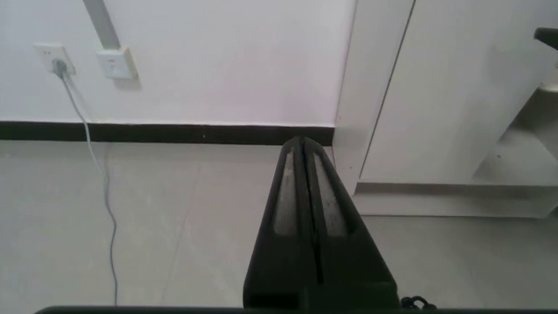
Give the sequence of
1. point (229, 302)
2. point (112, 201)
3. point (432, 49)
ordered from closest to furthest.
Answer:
1. point (432, 49)
2. point (229, 302)
3. point (112, 201)

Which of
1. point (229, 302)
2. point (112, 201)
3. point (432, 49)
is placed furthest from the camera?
point (112, 201)

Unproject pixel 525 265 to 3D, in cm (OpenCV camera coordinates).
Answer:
(55.1, 24.3, 62.5)

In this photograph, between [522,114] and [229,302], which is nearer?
[229,302]

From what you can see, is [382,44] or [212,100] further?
[212,100]

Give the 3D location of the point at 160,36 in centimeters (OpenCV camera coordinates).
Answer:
(-26.0, -26.4, 62.1)

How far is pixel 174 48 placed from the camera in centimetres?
63.9

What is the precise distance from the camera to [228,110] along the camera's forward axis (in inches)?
29.65

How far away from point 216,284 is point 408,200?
48.6cm

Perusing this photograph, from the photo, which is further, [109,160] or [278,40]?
[109,160]

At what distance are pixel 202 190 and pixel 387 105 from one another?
0.48 metres

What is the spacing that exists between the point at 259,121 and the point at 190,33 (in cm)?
27.2

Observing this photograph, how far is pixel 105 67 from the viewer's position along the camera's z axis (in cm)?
64.4

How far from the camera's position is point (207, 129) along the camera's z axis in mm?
782

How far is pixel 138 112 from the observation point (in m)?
0.75

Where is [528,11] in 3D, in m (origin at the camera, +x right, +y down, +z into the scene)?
(0.320, -0.186, 0.364)

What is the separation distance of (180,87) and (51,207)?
0.42 meters

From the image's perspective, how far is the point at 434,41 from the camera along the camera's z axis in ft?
1.27

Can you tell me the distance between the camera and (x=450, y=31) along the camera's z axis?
1.237ft

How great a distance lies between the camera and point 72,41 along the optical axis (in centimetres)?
62.3

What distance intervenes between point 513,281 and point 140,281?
787 mm

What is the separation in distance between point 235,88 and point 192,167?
0.791ft

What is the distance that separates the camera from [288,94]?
2.382 ft
